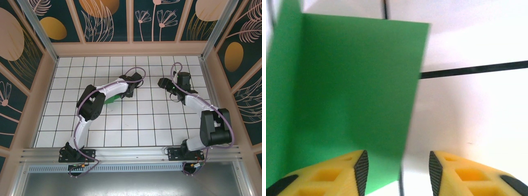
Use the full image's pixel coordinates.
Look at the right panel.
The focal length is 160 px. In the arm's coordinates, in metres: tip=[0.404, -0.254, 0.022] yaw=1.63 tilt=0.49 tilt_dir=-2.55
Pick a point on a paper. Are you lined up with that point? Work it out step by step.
Paper: at (348, 89)
Spot straight below the gripper: (404, 149)
Offset right in the picture ≈ -0.037 m
Offset up in the picture ≈ 0.040 m
Picture right, in the arm's axes = (cos(yaw), sin(yaw)) = (cos(1.63), sin(1.63)) = (-0.059, 0.998)
Picture up, in the arm's axes = (-sin(yaw), cos(yaw)) = (-0.998, -0.059)
Move = offset right × picture right + offset up × picture up = -0.037 × (-0.059, 0.998) + 0.040 × (-0.998, -0.059) = (-0.038, -0.039) m
Goal = tip + move = (0.404, -0.254) + (-0.038, -0.039) = (0.366, -0.293) m
Distance to move = √((-0.038)² + (-0.039)²) = 0.054 m
Lined up (within 0.02 m)? 0.054 ≥ 0.02, so no
